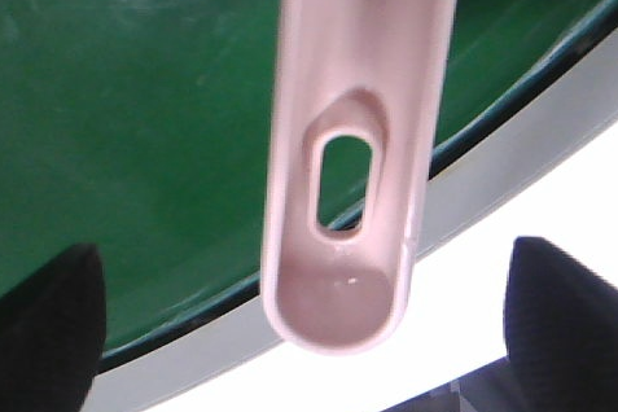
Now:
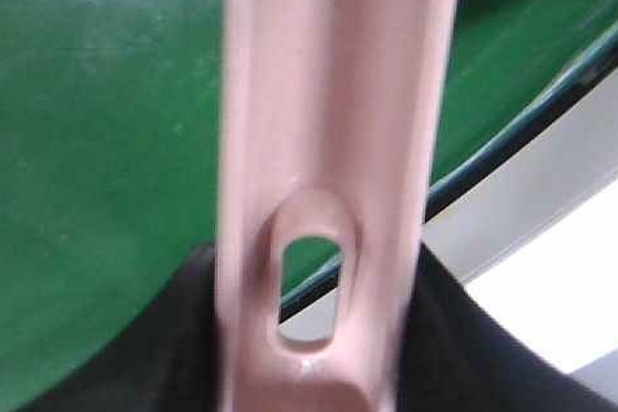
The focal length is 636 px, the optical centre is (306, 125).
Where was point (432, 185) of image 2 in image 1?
[433, 148]
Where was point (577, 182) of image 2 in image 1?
[562, 139]
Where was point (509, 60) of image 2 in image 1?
[508, 28]
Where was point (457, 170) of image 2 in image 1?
[458, 134]
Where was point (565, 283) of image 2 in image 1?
[550, 237]
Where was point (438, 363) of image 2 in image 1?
on the gripper
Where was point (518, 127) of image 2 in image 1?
[515, 93]
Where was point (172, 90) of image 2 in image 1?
[196, 45]
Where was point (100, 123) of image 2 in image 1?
[130, 74]
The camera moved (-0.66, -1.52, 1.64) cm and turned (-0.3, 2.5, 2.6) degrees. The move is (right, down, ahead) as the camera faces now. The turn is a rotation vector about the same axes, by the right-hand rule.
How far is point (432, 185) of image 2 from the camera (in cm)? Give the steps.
In image 1: (433, 148)
Lens distortion: small
Corrected for the turn = (433, 148) rotated by (0.3, -2.5, -2.6) degrees = (405, 139)
Parallax in y = 139 - 185 = -46 px
Pixels from centre = 139 - 125 = 14 px
Depth = (focal length * move down - pixels from centre * move ahead) / parallax = (636 * (-1.52) - 14 * 1.64) / (-46) = (-966.72 - 22.96) / (-46) = -989.68 / (-46) = 21.5 cm
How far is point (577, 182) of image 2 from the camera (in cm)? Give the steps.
In image 1: (562, 139)
Lens distortion: small
Corrected for the turn = (562, 139) rotated by (0.3, -2.5, -2.6) degrees = (531, 125)
Parallax in y = 125 - 182 = -57 px
Pixels from centre = 125 - 125 = 0 px
Depth = (focal length * move down - pixels from centre * move ahead) / parallax = (636 * (-1.52) - 0 * 1.64) / (-57) = (-966.72 - 0) / (-57) = -966.72 / (-57) = 17.0 cm
